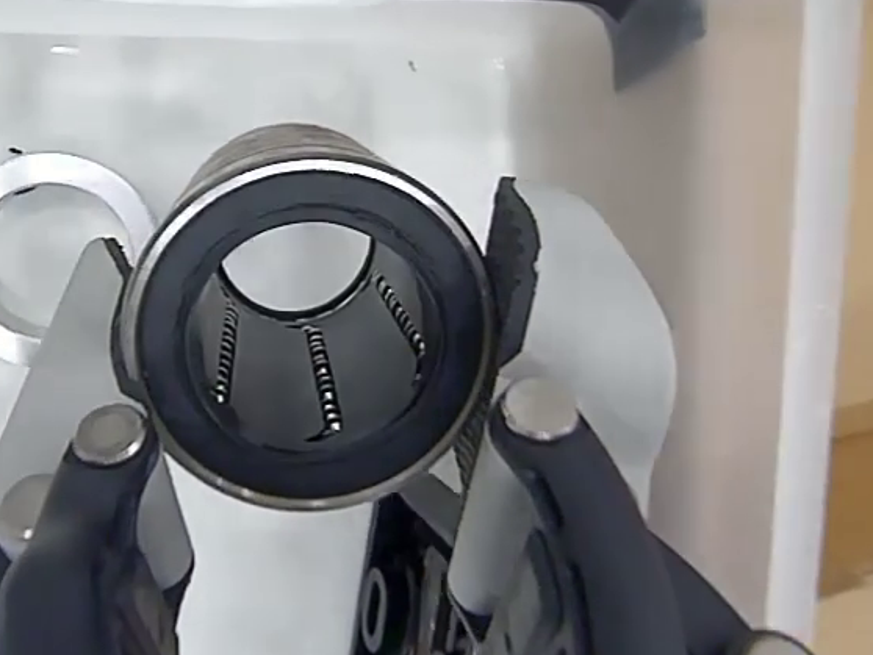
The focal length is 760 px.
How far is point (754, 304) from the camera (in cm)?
14.1
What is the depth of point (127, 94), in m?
0.186
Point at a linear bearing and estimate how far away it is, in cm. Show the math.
Position in the image: (324, 474)
Edges: (202, 481), (419, 181)
Span in pixels = √((419 - 202)² + (481 - 181)²) = 370 px
True span ≈ 5.1 cm
Distance from the camera = focal length · true span / span in pixels = 760 · 5.1 / 370 = 10.5 cm
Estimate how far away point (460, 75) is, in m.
0.210
